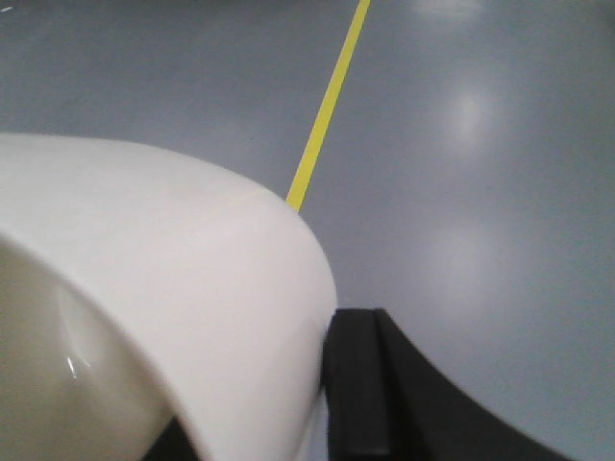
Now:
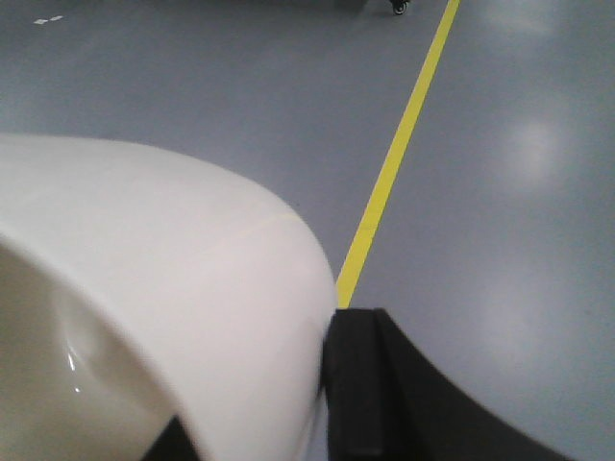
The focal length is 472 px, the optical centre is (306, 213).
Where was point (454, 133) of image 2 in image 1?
[393, 88]
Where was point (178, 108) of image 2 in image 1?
[136, 82]
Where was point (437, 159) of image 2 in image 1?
[380, 111]
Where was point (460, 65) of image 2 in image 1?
[395, 32]
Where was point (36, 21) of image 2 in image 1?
out of view
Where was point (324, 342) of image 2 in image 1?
on the gripper
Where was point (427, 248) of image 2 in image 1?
[375, 183]
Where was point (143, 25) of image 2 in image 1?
[93, 11]
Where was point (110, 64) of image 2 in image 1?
[65, 48]
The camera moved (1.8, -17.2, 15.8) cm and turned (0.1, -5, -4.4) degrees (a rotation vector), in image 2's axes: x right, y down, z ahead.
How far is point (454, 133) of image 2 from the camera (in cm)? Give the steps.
Match in image 1: (393, 88)
Lens distortion: small
Corrected for the turn = (393, 88) rotated by (-0.1, 5, 4.4) degrees = (446, 95)
Shift in y = 95 - 133 = -38 px
Pixels from centre = 95 - 213 = -118 px
Depth = (focal length * move down - pixels from centre * move ahead) / shift = (472 * (-17.2) - (-118) * 15.8) / (-38) = (-8118.4 - (-1864.4)) / (-38) = -6254 / (-38) = 164.6 cm
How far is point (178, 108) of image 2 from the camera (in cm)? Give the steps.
Match in image 1: (136, 82)
Lens distortion: small
Corrected for the turn = (136, 82) rotated by (-0.1, 5, 4.4) degrees = (191, 76)
Shift in y = 76 - 108 = -32 px
Pixels from centre = 76 - 213 = -137 px
Depth = (focal length * move down - pixels from centre * move ahead) / shift = (472 * (-17.2) - (-137) * 15.8) / (-32) = (-8118.4 - (-2164.6)) / (-32) = -5953.8 / (-32) = 186.1 cm
